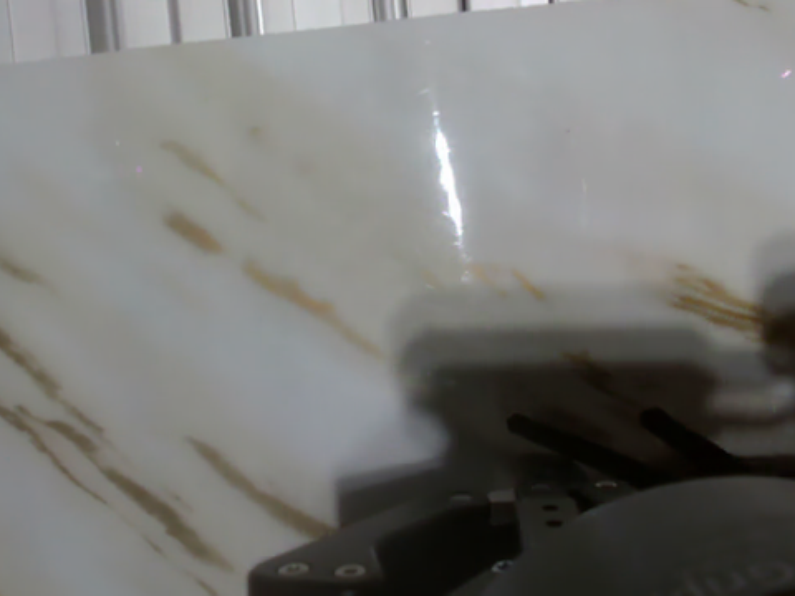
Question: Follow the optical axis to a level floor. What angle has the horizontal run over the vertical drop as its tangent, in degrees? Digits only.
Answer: 4

